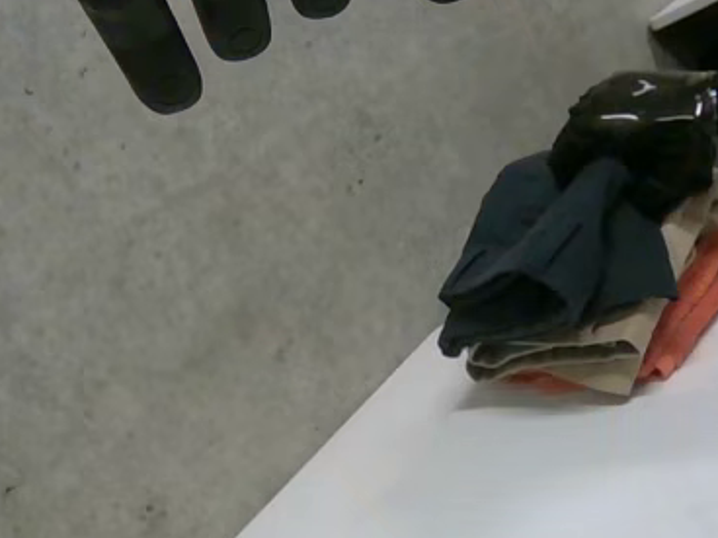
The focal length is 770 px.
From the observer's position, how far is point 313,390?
2.788 feet

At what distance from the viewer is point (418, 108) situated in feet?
3.50

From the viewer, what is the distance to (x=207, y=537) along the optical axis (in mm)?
738

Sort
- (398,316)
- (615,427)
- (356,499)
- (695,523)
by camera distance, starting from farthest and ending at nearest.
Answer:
1. (398,316)
2. (356,499)
3. (615,427)
4. (695,523)

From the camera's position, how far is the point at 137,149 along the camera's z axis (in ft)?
2.57

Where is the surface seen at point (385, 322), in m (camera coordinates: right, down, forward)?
(0.034, 0.065, 0.938)

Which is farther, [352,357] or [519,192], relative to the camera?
[352,357]

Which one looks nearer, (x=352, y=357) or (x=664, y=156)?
(x=664, y=156)

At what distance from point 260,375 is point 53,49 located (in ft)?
1.21

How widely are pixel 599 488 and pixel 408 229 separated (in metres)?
0.56

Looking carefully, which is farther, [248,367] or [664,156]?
[248,367]

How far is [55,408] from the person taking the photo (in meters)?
0.68

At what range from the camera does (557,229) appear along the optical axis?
21.00 inches

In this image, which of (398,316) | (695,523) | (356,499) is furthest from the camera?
(398,316)

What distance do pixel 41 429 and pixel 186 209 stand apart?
0.820 ft

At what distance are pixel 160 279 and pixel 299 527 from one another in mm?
269

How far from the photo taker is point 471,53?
1172 millimetres

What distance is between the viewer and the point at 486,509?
1.749ft

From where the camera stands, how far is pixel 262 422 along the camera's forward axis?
80.3 centimetres

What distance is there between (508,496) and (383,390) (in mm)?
362

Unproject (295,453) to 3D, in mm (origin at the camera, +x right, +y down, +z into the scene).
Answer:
(-64, 193, 818)

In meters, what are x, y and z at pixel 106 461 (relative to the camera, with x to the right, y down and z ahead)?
(-0.217, 0.167, 0.698)

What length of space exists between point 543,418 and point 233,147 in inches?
17.90
